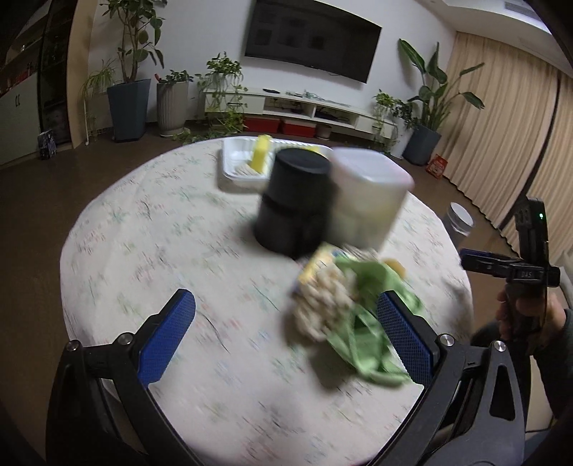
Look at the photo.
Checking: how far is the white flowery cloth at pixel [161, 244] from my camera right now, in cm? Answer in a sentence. The photo places the white flowery cloth at pixel [161, 244] at a depth of 24 cm.
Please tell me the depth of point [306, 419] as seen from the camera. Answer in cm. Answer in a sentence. The distance between the lens and point [306, 419] is 13 cm.
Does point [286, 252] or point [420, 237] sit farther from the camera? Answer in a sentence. Measured from the camera, the farther of point [286, 252] and point [420, 237] is point [420, 237].
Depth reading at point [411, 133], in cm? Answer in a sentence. The estimated depth of point [411, 133] from the camera is 219 cm.
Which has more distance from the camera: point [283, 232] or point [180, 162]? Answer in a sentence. Of point [180, 162] and point [283, 232], the more distant from the viewpoint is point [180, 162].
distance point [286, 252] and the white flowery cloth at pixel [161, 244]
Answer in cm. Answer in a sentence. The straight-line distance between point [286, 252] and the white flowery cloth at pixel [161, 244] is 16 cm.
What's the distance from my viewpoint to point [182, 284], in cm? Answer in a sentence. In this image, the depth of point [182, 284] is roughly 21 cm.
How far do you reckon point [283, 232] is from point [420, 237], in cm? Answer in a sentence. A string stretched from point [283, 232] to point [420, 237] would measure 29 cm.
